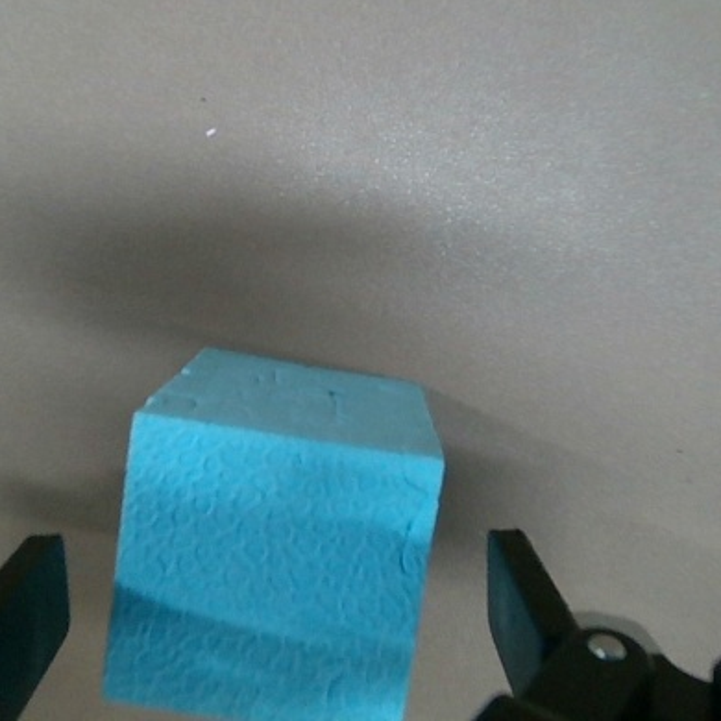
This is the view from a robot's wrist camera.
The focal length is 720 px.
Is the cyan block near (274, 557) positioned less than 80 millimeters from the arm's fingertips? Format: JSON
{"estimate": true}
